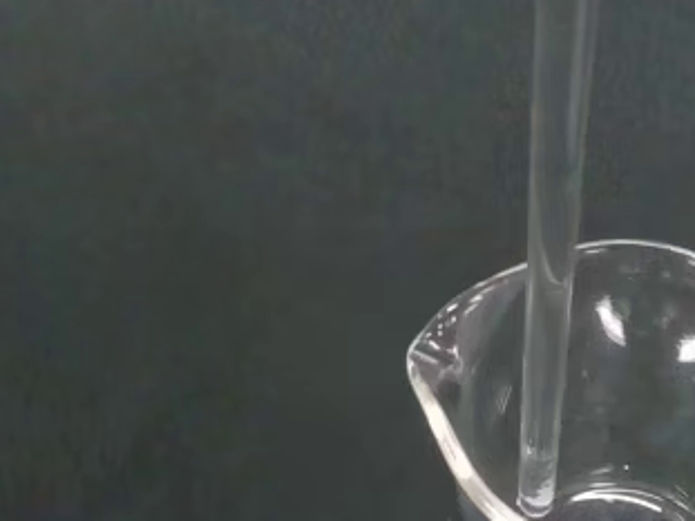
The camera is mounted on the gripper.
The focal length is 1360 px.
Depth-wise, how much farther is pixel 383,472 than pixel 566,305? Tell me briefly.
Around 3.2 inches, I think.
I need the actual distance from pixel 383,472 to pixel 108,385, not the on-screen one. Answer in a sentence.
They're about 3.3 inches apart.
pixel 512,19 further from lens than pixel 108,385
Yes.
